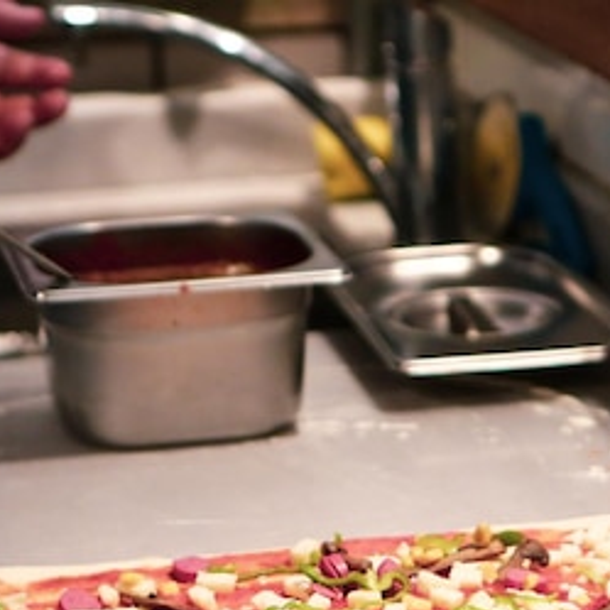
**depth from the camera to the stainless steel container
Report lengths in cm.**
164 centimeters

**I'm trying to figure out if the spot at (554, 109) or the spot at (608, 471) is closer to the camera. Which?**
The spot at (608, 471)

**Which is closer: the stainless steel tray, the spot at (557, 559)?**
The spot at (557, 559)

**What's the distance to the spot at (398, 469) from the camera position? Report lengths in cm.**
164 centimeters

